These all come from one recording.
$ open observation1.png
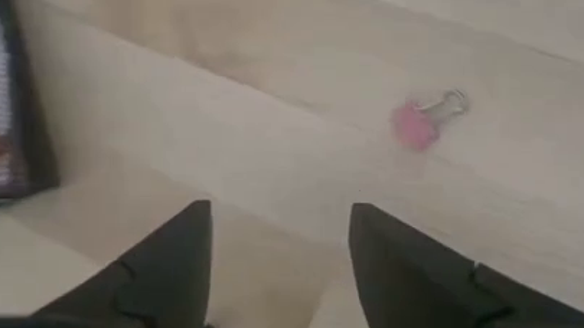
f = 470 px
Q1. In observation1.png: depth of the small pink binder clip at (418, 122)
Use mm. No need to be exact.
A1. 175

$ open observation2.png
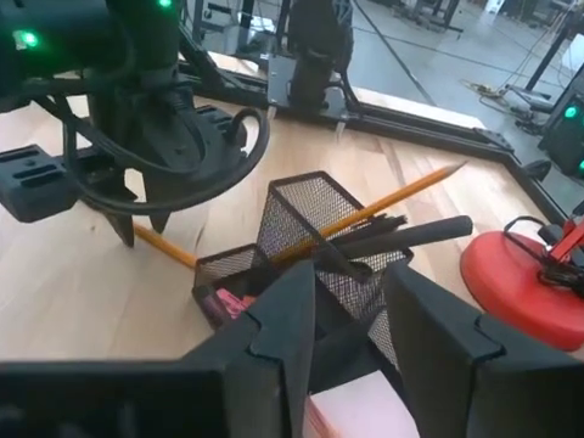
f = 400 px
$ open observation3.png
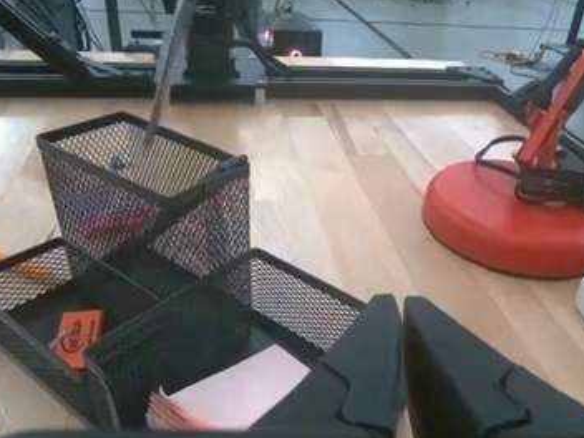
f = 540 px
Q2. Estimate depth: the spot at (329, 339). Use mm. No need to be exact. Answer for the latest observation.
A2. 280

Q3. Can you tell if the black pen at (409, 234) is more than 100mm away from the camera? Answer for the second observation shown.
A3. yes

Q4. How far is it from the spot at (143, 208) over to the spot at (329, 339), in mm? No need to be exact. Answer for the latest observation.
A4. 113

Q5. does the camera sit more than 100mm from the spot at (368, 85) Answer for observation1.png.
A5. yes

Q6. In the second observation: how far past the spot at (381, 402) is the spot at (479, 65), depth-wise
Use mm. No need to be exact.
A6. 4423

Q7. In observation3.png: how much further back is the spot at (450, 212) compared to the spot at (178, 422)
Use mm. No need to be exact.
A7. 161

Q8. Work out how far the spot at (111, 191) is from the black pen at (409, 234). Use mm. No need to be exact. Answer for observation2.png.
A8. 199

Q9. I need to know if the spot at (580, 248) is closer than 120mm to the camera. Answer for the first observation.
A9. no

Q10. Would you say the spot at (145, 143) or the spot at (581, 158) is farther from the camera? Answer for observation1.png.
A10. spot at (145, 143)

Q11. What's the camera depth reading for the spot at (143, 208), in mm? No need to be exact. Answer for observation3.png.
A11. 247

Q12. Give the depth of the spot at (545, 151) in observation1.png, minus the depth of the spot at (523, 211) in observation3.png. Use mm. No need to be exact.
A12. -224

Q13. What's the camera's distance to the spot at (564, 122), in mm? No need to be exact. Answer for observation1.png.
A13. 168

